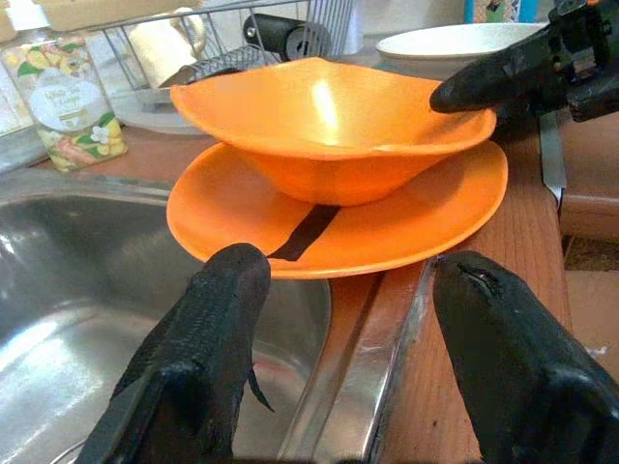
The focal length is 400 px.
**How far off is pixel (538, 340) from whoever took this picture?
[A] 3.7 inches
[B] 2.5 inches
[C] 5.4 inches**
B

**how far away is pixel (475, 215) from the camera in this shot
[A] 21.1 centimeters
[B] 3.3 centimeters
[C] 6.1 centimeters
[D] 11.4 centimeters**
A

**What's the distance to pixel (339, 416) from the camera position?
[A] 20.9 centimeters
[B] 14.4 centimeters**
B

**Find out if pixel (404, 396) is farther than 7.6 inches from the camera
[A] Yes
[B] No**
B

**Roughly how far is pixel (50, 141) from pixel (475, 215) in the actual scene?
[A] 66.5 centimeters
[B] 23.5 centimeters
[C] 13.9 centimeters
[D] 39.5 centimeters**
D

